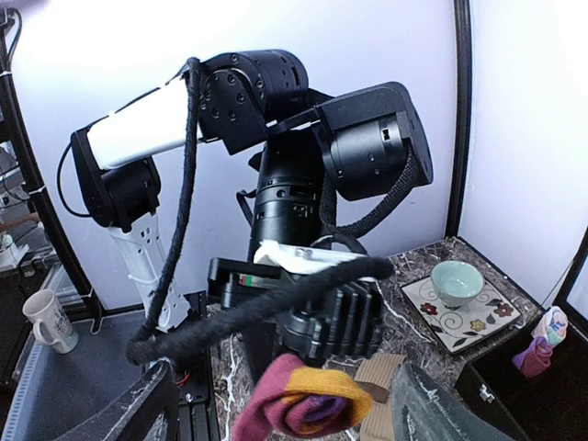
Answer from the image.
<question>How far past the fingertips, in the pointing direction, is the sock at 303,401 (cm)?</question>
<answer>1.7</answer>
